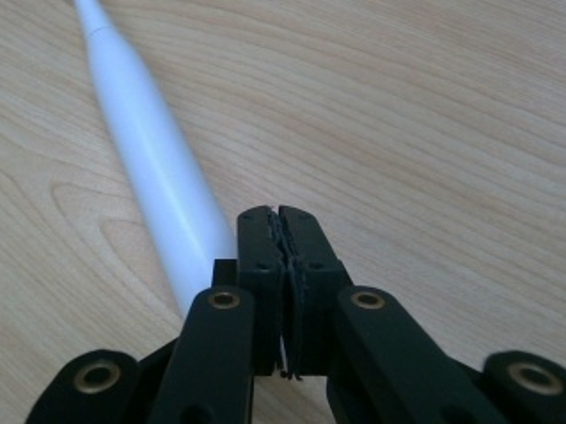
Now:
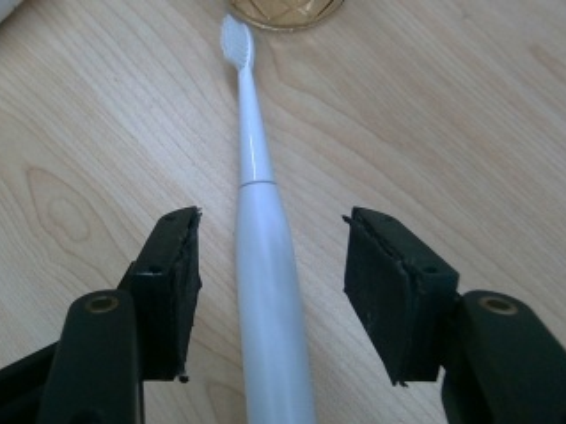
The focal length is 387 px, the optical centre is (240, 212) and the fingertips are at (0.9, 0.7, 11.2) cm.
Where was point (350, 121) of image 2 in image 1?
out of view
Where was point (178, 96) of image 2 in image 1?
[46, 9]
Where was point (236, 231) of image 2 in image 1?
[91, 73]
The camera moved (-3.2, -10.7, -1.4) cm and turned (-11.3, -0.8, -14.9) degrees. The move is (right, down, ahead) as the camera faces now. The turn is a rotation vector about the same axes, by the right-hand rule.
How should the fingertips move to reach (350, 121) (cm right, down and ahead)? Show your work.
Match in image 1: out of view, so can't triangulate
Estimated depth: about 18.3 cm
Right of the camera = (x - centre x) * depth / focal length = (350 - 240) * 18.3 / 387 = 5.2 cm
Down from the camera = (y - centre y) * depth / focal length = (121 - 212) * 18.3 / 387 = -4.3 cm
Offset = (right, down, depth) - fingertips = (5.2, -4.3, 18.3) - (0.9, 0.7, 11.2) = (4.3, -5.0, 7.1) cm
If I closed now, would that point be between the fingertips? no
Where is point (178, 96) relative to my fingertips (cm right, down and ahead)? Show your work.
Match in image 1: (46, 9)
Lens distortion: small
Without the rotation = (46, 9) rotated by (11.3, 0.8, 14.9) degrees = (102, -151)
Disparity in y = -151 - 96 = -247 px
Pixels from centre = -151 - 212 = -363 px
Depth = (focal length * move down - pixels from centre * move ahead) / disparity = (387 * (-10.7) - (-363) * (-1.4)) / (-247) = (-4140.9 - 508.2) / (-247) = -4649.1 / (-247) = 18.8 cm
Right of the camera = (x - centre x) * depth / focal length = (178 - 240) * 18.8 / 387 = -3.0 cm
Down from the camera = (y - centre y) * depth / focal length = (96 - 212) * 18.8 / 387 = -5.6 cm
Offset = (right, down, depth) - fingertips = (-3.0, -5.6, 18.8) - (0.9, 0.7, 11.2) = (-3.9, -6.3, 7.6) cm
If I closed now, would that point be between the fingertips? no
